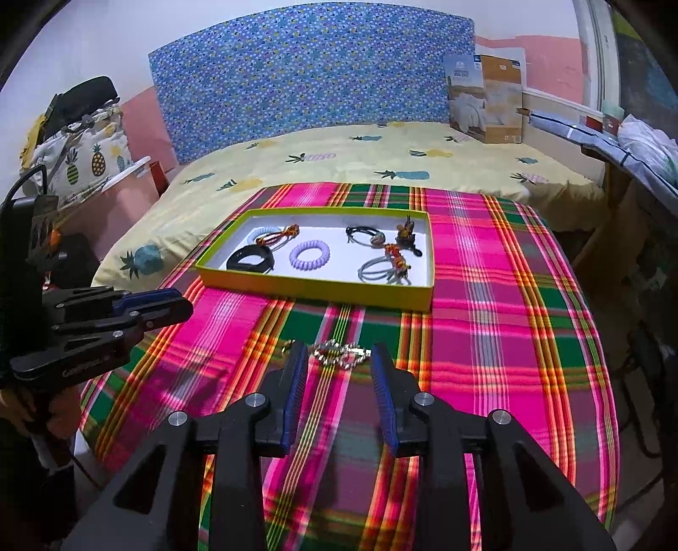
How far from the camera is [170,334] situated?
0.256m

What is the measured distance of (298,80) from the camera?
1092mm

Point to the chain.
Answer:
[339, 355]

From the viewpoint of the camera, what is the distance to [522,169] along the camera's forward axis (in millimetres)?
764

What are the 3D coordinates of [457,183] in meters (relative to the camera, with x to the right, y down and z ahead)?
(0.343, -0.288, 0.648)

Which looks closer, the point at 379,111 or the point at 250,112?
the point at 250,112

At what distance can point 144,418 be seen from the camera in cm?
17.6

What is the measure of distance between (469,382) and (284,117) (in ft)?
4.979

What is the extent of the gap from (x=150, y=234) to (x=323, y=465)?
0.760 metres

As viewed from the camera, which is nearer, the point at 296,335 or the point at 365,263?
the point at 296,335

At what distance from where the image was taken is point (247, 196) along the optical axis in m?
0.706

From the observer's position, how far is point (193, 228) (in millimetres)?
604

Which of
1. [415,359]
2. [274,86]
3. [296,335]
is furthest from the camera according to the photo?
[274,86]

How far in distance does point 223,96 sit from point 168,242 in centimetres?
106.6

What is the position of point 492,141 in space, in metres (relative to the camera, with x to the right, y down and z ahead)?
(0.831, -0.767, 1.061)

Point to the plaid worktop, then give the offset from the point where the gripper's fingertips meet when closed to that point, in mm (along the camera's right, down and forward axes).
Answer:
(487,339), offset (141, 15, 86)

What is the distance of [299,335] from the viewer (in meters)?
0.244

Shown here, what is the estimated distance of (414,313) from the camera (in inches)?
9.74

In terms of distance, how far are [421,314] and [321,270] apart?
127 millimetres
